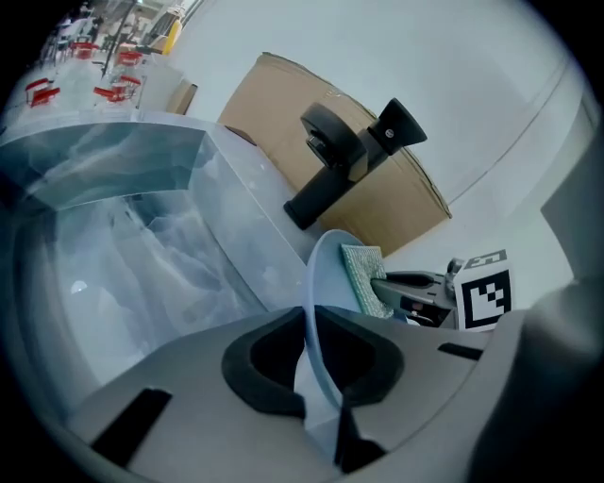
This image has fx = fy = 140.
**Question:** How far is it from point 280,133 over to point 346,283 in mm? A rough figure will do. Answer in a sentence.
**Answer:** The straight-line distance between point 280,133 and point 346,283 is 315 millimeters.

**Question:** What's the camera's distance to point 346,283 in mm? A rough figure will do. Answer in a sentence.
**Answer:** The distance between the lens and point 346,283 is 172 millimeters.

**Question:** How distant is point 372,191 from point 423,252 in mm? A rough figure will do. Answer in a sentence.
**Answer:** From point 423,252 to point 372,191 it is 155 millimeters.

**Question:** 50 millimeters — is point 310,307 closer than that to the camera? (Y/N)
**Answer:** N

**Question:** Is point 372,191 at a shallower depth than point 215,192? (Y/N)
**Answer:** N

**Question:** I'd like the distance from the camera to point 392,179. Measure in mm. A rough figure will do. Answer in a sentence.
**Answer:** Point 392,179 is at a depth of 209 millimeters.

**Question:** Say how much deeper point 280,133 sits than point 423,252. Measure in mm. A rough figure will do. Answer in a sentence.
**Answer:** The front-to-back separation from point 423,252 back to point 280,133 is 35 millimeters.

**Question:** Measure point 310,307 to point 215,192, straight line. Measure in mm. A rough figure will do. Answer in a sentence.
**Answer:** A straight line from point 310,307 to point 215,192 would be 212 millimeters long.

